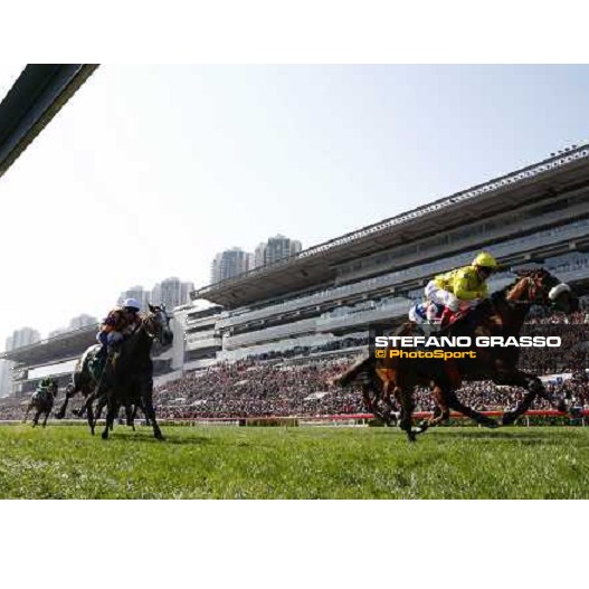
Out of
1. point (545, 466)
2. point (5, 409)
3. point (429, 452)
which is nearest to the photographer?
point (545, 466)

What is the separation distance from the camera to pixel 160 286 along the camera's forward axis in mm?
9467

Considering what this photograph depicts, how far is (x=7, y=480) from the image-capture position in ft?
20.0

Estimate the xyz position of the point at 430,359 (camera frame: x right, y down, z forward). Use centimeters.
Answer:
(198, 94, 816)

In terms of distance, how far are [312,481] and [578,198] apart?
7.81 meters

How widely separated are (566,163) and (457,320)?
3.44 m

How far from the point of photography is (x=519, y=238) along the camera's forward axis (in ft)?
33.0

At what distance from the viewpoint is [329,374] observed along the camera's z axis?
1134 centimetres

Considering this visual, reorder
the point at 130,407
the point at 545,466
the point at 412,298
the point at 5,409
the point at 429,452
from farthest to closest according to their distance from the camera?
the point at 5,409
the point at 130,407
the point at 412,298
the point at 429,452
the point at 545,466

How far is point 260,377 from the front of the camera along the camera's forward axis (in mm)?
12580

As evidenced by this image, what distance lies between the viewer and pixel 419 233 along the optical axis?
10.6 m

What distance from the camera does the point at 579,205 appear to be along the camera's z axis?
33.8 feet

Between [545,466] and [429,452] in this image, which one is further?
[429,452]

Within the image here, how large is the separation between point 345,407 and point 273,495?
584 centimetres

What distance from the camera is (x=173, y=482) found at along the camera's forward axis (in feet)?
19.1

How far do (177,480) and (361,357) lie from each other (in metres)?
4.77

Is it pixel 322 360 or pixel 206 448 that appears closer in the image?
pixel 206 448

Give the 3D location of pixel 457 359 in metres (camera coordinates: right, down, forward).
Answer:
(2.34, 0.93, 8.04)

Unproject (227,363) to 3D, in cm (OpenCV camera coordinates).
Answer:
(-159, 164, 1338)

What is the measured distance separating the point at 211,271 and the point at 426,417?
4.25m

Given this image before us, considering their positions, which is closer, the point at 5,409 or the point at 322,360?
the point at 322,360

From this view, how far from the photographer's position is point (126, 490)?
5.64 m

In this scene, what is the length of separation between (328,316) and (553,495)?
7.35 m
